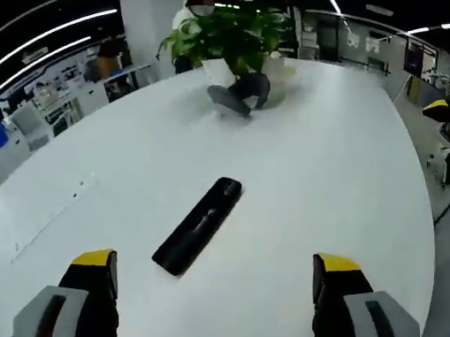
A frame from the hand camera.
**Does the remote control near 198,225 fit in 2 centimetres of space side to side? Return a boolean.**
false

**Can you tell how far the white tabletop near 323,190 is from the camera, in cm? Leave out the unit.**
24.2

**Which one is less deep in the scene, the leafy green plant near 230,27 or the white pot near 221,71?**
leafy green plant

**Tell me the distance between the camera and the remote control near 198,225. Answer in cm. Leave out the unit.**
21.7

